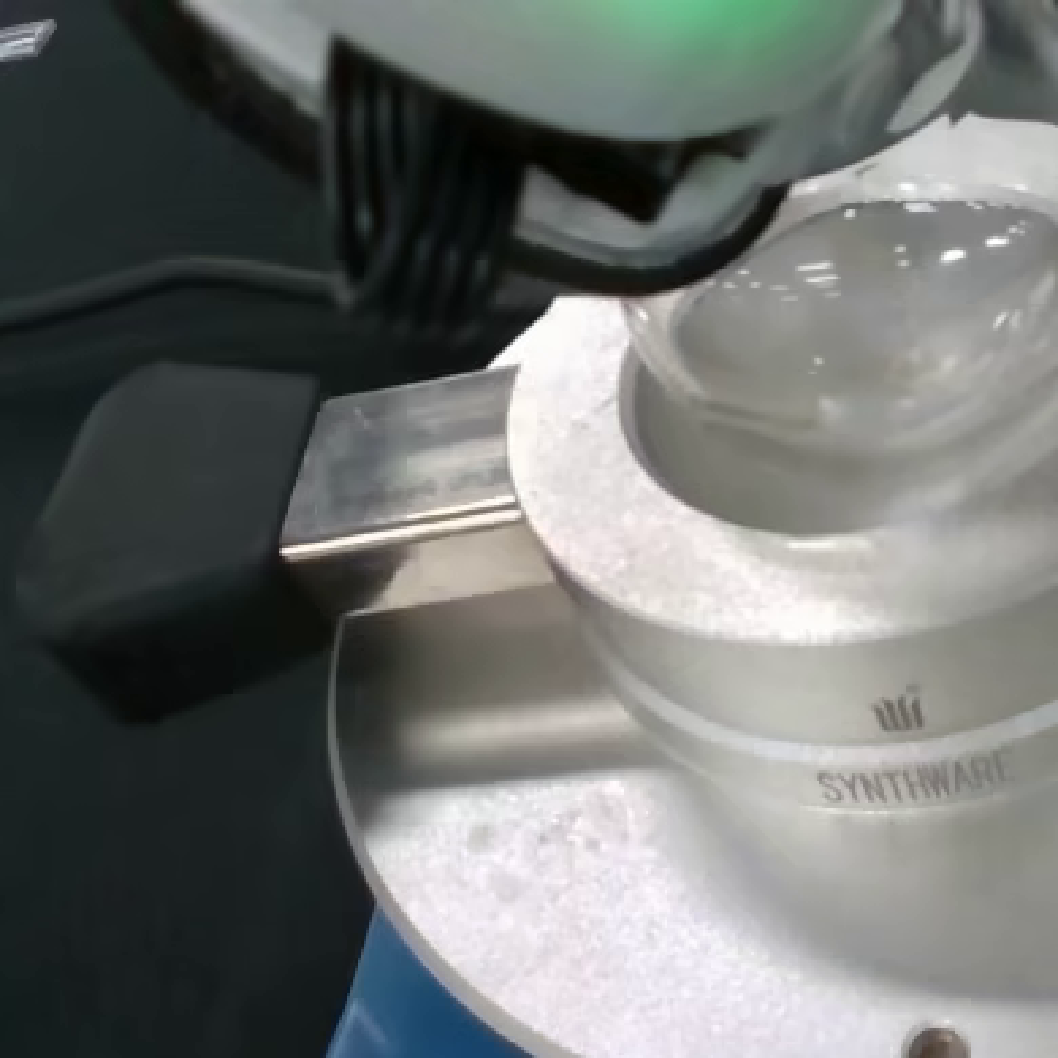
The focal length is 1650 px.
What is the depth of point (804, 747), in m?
0.161
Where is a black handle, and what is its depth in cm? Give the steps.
Position in the image: (169, 530)
Opposite edges: (29, 544), (279, 538)
Size in pixels = √((279 - 29)² + (544 - 538)²) = 250 px
Actual size ≈ 2.8 cm
Distance from the camera = focal length · actual size / size in pixels = 1650 · 2.8 / 250 = 18.5 cm
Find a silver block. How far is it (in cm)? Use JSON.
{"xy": [929, 703], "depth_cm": 15.3}
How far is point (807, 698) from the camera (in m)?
0.154
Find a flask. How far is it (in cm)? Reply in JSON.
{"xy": [888, 269], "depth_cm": 15.4}
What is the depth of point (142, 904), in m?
0.302
